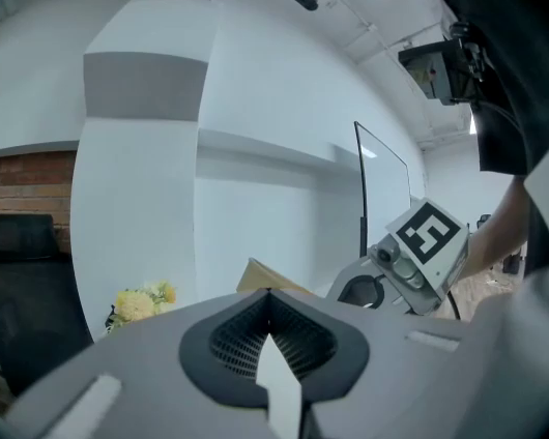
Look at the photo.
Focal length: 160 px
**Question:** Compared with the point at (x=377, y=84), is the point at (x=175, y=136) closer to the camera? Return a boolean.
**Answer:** true

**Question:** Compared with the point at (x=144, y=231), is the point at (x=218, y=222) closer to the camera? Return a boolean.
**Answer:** false

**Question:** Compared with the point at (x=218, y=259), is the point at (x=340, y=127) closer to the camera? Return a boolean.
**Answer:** false

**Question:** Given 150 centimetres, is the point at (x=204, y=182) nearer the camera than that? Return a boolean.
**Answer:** true

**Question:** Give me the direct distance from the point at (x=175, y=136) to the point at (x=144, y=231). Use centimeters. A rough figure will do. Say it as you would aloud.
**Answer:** thirty-two centimetres

